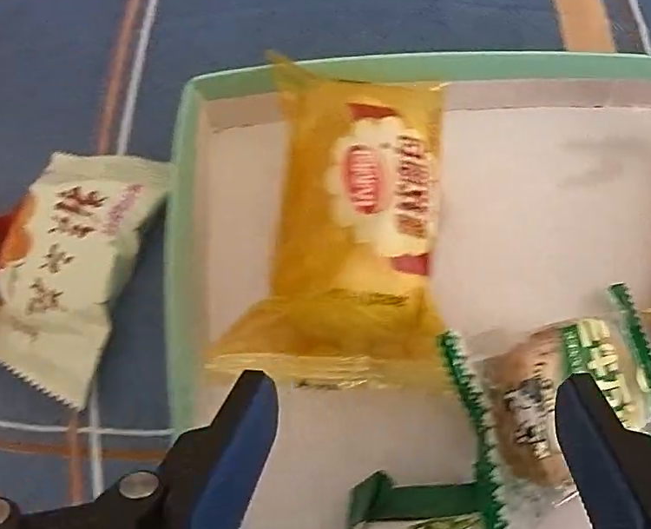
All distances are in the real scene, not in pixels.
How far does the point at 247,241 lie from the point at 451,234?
0.071m

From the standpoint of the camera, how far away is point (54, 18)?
9.03 inches

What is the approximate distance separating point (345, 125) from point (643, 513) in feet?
0.389

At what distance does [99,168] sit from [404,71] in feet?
0.391

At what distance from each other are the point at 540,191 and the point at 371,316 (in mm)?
96

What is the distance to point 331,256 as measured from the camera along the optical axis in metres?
0.132

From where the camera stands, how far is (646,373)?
139 mm

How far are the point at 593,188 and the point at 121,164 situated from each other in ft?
0.589

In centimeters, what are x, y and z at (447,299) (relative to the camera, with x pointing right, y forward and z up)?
(4.1, 17.5, -1.2)

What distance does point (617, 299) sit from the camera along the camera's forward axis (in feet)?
0.537

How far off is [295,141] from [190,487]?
0.104 metres

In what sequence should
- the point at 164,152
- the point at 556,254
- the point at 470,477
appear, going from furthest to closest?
the point at 164,152 → the point at 556,254 → the point at 470,477

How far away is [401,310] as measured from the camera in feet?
0.430

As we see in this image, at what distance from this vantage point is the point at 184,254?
16.1 centimetres

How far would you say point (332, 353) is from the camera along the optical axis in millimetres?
139

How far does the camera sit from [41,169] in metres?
0.204

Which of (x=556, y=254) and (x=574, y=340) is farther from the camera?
(x=556, y=254)

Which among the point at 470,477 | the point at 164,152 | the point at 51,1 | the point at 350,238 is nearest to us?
the point at 350,238

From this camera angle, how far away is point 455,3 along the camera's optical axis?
214 millimetres

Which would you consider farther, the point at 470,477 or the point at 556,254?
the point at 556,254

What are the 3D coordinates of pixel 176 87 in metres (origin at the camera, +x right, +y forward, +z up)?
(-0.064, 0.210, 0.073)

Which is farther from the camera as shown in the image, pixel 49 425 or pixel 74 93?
pixel 74 93

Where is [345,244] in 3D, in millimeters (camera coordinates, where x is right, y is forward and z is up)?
(5, 132, 5)
